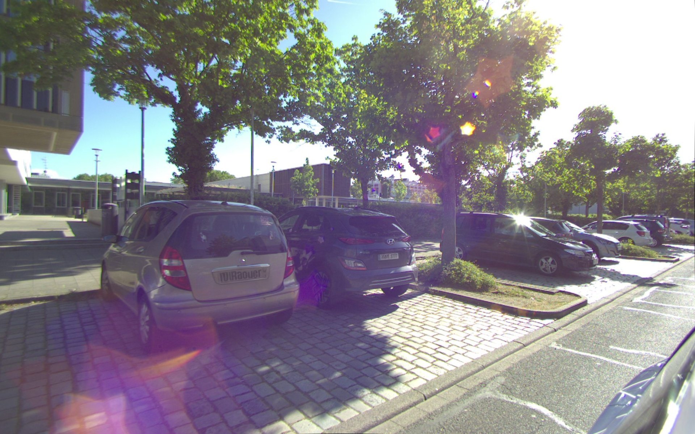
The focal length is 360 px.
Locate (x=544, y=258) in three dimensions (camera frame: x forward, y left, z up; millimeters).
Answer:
(9420, -5277, -1149)

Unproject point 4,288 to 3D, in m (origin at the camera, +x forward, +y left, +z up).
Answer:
(5.90, 5.56, -1.19)

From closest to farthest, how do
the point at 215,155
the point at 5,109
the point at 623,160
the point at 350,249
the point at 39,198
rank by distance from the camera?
the point at 350,249
the point at 215,155
the point at 623,160
the point at 5,109
the point at 39,198

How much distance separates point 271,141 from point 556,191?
25.7m

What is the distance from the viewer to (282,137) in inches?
703

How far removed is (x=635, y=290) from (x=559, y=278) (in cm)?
144

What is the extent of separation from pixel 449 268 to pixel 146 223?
561cm

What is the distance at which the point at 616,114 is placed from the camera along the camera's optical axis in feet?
49.7

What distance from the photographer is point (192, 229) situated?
12.3 feet

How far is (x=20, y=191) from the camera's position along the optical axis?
3960 cm

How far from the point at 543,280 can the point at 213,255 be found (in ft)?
25.3

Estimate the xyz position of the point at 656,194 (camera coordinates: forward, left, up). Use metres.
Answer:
(24.89, -21.72, 1.27)

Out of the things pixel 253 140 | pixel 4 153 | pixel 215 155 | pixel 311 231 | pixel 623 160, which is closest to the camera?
pixel 311 231

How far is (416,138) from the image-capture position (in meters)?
8.46

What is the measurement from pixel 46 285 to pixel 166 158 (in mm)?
7197

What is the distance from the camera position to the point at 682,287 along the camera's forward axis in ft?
26.4

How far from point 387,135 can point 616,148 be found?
34.8ft

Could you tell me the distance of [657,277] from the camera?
9540mm

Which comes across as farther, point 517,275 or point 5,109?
point 5,109

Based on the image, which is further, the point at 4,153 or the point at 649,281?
the point at 4,153

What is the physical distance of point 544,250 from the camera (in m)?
9.73

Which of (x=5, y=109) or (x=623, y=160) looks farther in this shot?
(x=5, y=109)

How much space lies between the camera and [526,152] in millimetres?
33001
